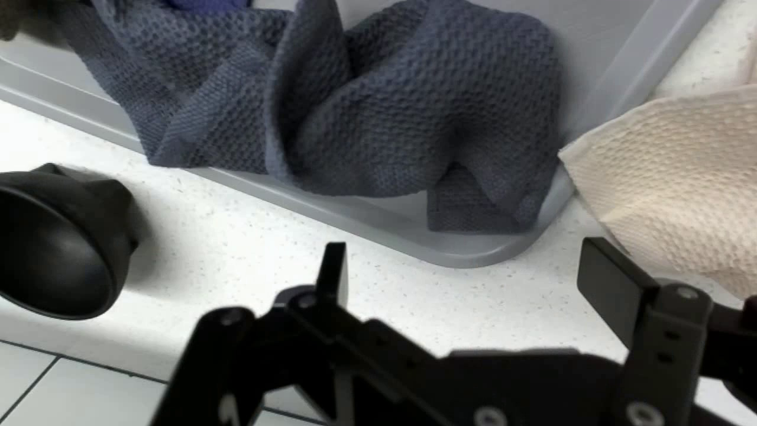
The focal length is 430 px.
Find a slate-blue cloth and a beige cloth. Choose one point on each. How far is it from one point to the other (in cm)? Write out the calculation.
Slate-blue cloth: pixel (398, 107), depth ≈ 20.0 cm
Beige cloth: pixel (660, 166), depth ≈ 24.2 cm
Difference across the image ≈ 15.0 cm
Depth difference = 24.2 - 20.0 = 4.2 cm
Straight-line distance = sqrt(difference across the image^2 + depth difference^2) = sqrt(15.0^2 + 4.2^2) = 15.6 cm
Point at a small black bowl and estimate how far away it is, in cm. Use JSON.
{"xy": [67, 240], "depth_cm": 34.7}
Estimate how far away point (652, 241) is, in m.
0.26
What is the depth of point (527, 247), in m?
0.28
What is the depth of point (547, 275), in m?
0.32
